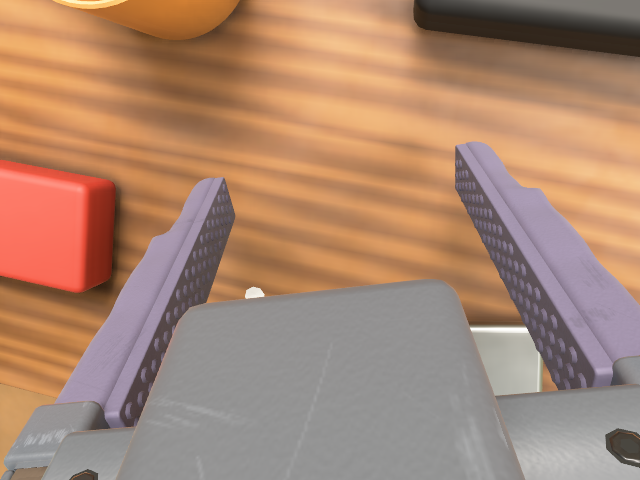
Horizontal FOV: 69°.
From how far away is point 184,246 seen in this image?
0.129 metres

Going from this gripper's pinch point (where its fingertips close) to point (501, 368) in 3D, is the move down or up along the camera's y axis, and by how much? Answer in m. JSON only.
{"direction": "down", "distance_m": 0.075}

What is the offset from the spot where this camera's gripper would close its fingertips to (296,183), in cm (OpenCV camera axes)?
(-1.7, -0.4, 3.6)

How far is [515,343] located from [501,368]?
0.013 metres

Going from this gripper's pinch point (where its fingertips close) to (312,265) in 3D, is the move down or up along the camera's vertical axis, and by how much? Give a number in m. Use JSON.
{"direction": "down", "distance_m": 0.032}

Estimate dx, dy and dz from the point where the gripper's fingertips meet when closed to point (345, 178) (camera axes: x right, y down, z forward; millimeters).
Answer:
(4, -5, 32)

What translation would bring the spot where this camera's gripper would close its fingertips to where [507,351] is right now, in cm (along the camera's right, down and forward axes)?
(7.1, 6.7, 2.7)

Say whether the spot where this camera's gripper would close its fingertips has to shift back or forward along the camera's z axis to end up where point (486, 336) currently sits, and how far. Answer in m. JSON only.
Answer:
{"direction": "forward", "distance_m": 0.027}

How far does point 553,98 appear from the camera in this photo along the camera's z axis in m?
0.179

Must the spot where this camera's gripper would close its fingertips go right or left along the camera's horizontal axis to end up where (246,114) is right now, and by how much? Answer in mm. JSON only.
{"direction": "left", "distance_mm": 39}

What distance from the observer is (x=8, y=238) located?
0.673 feet

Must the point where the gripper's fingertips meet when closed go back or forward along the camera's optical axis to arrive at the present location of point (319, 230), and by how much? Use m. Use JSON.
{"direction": "forward", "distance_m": 0.038}

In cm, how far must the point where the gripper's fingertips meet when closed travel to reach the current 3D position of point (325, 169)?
3.4

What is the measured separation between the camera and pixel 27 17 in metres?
0.209

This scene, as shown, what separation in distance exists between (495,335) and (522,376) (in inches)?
0.84

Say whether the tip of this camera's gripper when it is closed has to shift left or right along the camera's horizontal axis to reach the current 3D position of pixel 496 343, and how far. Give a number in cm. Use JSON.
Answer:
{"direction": "right", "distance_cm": 6.7}

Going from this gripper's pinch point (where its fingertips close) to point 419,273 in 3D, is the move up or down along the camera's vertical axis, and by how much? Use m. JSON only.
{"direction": "down", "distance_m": 0.035}

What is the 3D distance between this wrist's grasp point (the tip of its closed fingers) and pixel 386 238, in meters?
0.045

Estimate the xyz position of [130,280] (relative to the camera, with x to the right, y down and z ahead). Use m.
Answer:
(-0.048, 0.010, 0.118)
